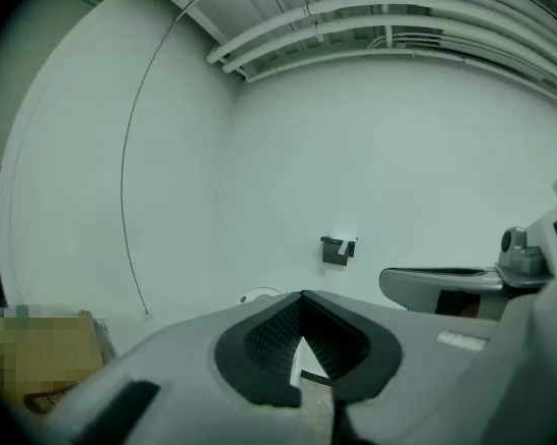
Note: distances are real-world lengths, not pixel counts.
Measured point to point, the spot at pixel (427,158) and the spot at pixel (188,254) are 174.3 cm apart.
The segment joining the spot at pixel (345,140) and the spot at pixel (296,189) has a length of 44.0 cm.
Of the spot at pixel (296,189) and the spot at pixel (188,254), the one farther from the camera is the spot at pixel (188,254).
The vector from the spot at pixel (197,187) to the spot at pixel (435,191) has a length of 159.0 cm.
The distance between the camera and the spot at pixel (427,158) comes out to 58.8 cm.
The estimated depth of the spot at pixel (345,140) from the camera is 81.4 cm.
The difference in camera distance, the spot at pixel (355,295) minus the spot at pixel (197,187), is -38.9 cm.
